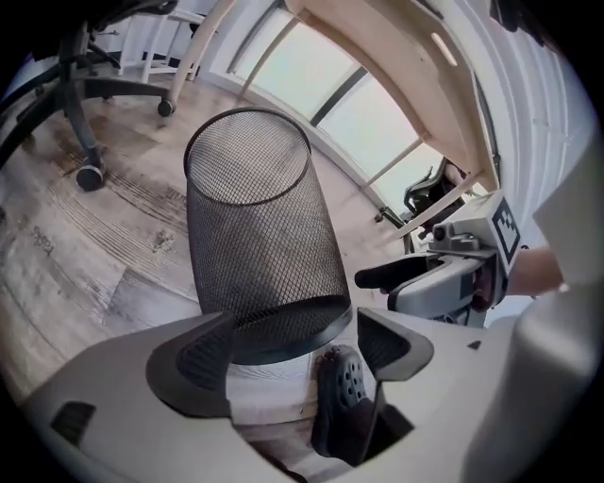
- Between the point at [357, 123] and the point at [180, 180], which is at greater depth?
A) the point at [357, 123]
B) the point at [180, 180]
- A
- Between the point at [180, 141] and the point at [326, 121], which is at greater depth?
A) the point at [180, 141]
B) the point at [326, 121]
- B
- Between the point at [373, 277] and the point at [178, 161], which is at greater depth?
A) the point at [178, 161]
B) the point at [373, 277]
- A
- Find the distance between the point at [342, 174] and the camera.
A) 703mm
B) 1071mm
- B
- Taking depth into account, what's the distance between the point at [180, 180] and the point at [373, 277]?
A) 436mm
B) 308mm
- A
